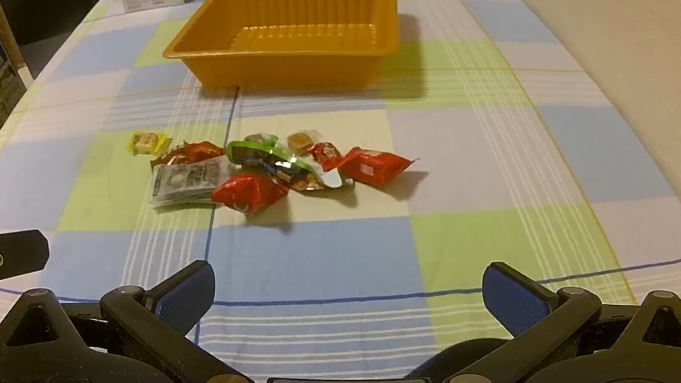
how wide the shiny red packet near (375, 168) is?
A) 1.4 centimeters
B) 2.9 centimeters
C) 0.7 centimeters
B
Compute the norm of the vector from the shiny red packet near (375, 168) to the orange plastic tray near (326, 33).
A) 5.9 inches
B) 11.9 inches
B
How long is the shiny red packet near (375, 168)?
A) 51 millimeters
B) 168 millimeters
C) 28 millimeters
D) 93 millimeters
A
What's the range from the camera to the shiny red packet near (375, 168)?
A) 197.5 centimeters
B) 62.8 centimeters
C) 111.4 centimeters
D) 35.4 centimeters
D
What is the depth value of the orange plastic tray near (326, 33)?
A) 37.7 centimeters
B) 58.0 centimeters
B
